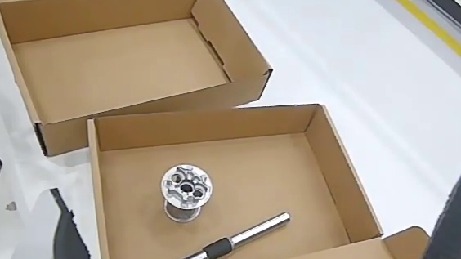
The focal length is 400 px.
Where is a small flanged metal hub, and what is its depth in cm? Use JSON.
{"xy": [184, 186], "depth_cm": 45.5}
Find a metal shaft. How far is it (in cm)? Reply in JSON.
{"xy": [217, 249], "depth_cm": 45.5}
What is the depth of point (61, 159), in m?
0.475
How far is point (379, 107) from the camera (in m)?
1.280
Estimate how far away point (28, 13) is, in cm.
53.4
